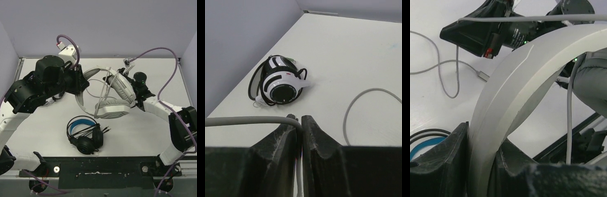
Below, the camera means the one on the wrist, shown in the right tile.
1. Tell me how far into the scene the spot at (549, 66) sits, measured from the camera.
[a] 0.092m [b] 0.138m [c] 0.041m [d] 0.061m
a
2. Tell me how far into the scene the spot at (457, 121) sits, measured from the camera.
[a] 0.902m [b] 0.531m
b
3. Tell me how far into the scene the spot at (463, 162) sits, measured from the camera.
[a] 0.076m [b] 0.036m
a
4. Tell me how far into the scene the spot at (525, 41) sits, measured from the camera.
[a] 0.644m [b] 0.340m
b
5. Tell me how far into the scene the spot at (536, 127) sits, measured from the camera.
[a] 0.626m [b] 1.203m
a
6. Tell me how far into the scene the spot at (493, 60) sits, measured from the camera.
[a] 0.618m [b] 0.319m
a
